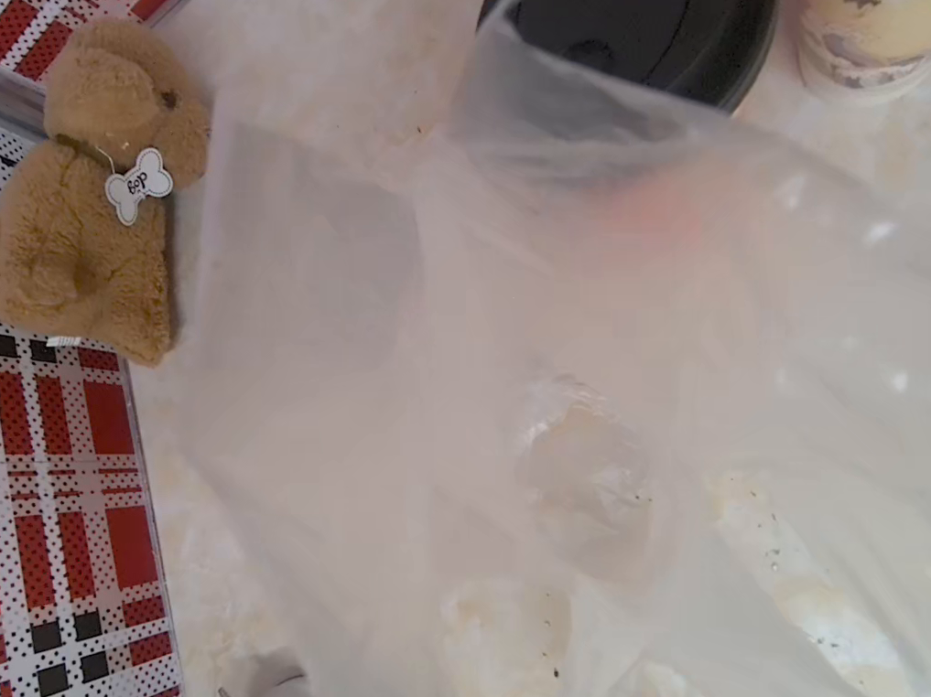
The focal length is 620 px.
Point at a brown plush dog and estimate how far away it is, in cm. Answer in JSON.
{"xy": [62, 272], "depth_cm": 41.6}
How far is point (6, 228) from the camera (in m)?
0.418
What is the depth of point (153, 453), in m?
0.515
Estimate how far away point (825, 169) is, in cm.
30.3
